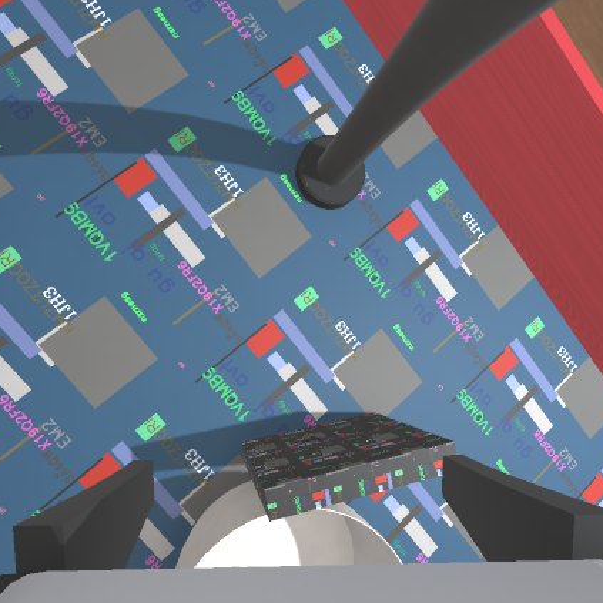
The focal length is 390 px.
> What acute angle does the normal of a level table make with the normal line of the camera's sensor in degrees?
17°.
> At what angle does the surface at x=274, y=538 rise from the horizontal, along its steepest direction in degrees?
0°.
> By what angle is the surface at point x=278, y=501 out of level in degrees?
0°.
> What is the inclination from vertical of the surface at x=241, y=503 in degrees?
3°.
